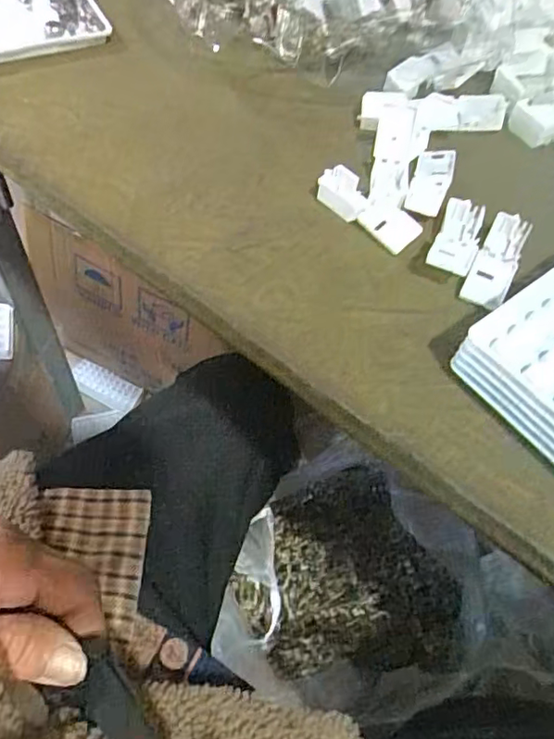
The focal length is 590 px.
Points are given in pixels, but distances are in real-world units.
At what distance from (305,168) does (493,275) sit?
0.390 feet

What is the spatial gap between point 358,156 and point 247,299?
12.7 centimetres

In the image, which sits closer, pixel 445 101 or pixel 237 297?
pixel 237 297

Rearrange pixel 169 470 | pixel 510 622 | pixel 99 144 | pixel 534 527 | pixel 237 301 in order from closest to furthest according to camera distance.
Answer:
pixel 534 527 → pixel 237 301 → pixel 99 144 → pixel 169 470 → pixel 510 622

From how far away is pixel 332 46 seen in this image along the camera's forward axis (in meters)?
0.359

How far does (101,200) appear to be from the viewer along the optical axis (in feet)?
0.964

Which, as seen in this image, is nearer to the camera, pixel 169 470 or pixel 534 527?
pixel 534 527

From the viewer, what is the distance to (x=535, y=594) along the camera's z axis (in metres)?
0.701

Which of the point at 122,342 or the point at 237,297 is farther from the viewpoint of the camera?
the point at 122,342

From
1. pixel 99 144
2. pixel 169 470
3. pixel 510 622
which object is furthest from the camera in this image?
pixel 510 622

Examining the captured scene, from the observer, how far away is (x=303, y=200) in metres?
0.312

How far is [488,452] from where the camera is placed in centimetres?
23.9

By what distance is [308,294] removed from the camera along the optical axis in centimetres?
27.9

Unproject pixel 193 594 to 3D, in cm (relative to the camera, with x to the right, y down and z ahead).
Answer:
(-5.9, 15.7, 41.3)

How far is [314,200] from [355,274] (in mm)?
52

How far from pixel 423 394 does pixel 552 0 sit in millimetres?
278

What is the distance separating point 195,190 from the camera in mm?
304

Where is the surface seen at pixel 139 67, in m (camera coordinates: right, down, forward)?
(-0.085, -0.187, 0.366)

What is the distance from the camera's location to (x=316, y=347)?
0.856 feet

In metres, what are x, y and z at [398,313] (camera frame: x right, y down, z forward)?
(0.056, -0.026, 0.274)

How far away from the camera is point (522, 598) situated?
709 millimetres

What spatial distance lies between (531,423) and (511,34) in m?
0.253

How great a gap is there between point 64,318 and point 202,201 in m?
0.682
